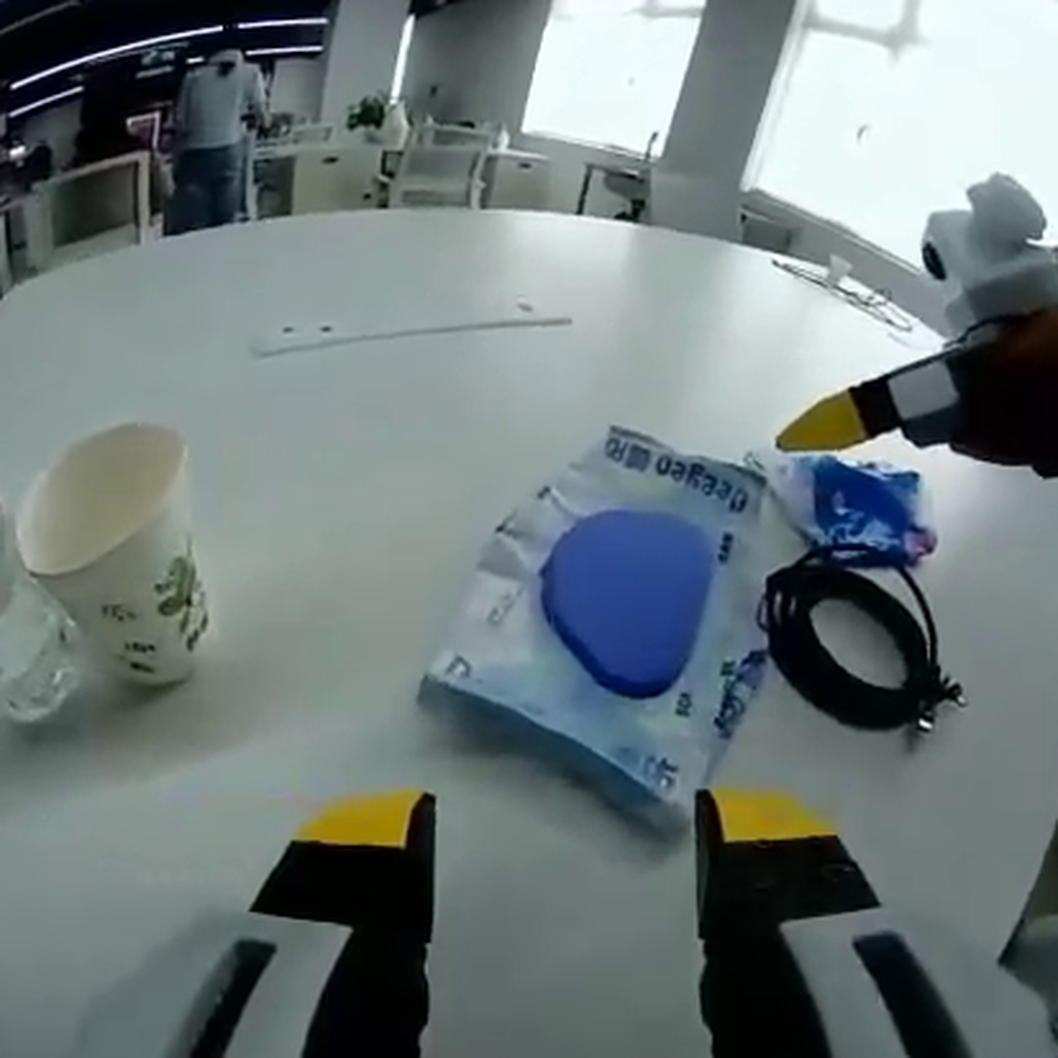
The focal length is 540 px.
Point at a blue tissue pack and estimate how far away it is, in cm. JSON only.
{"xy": [628, 690], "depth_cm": 19.9}
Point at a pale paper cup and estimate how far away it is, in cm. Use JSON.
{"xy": [103, 531], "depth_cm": 14.4}
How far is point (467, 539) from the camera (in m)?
0.251
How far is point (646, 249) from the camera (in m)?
0.857
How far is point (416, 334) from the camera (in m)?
0.405
